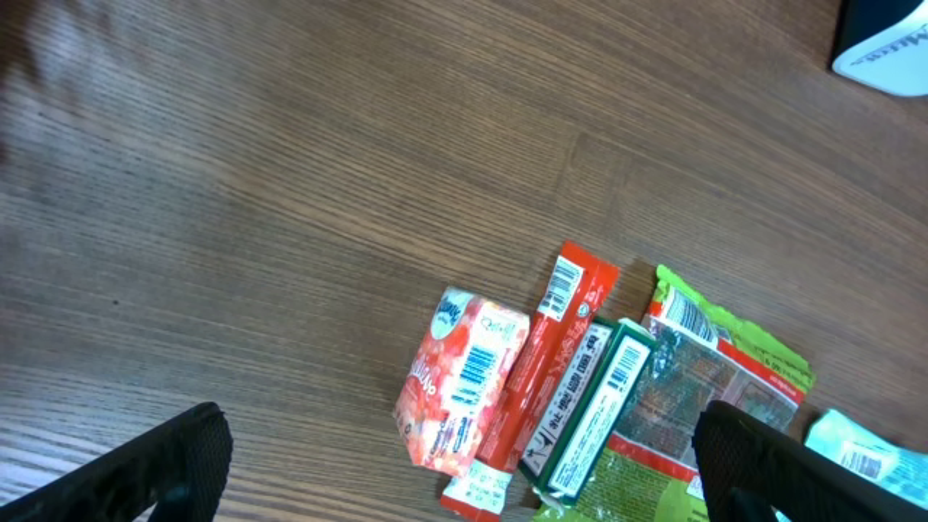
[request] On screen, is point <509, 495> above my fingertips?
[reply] No.
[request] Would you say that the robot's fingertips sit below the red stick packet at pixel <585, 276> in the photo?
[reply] Yes.
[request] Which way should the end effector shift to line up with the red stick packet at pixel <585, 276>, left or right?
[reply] Right.
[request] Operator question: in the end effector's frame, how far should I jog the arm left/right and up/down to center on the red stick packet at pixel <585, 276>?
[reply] 6.5 cm right / 4.6 cm down.
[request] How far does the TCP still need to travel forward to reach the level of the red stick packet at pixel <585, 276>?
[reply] About 15.4 cm.
